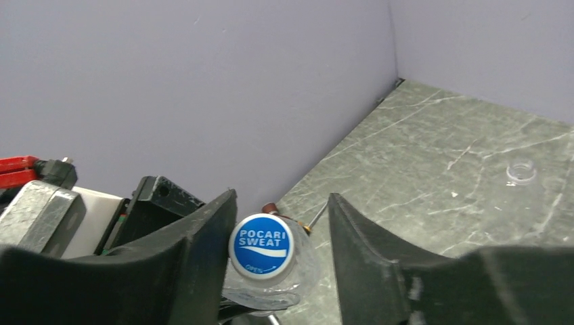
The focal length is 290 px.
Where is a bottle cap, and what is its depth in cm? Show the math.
Pixel: (262, 245)
Opposite edges: (261, 213), (261, 283)
Size in the image = 283 - 213 = 70 px
Real size ≈ 3.0 cm
Depth = focal length · real size / size in the image = 290 · 3.0 / 70 = 12.4 cm
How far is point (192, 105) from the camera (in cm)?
57.1
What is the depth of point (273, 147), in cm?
73.1
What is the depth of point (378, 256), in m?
0.069
